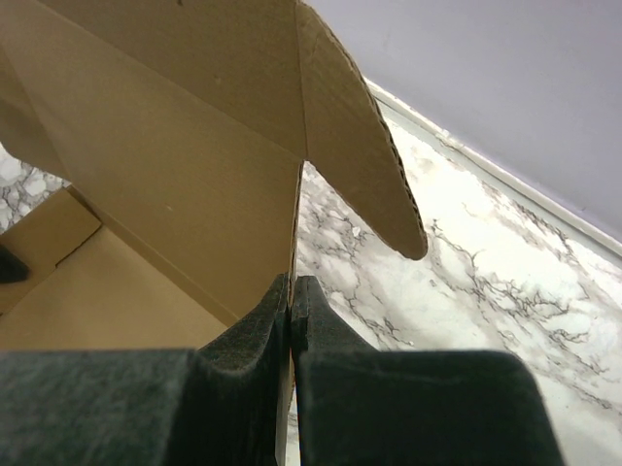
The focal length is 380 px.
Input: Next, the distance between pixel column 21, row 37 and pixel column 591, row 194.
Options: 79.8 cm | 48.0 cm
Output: 48.0 cm
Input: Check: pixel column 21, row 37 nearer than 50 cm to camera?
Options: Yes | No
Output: Yes
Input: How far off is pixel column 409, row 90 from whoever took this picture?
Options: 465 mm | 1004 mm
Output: 465 mm
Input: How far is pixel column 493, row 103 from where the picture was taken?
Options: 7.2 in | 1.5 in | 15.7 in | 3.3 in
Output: 15.7 in
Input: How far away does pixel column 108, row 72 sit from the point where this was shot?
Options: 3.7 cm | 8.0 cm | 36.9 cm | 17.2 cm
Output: 17.2 cm
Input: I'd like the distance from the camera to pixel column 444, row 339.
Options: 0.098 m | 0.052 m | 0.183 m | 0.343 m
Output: 0.343 m
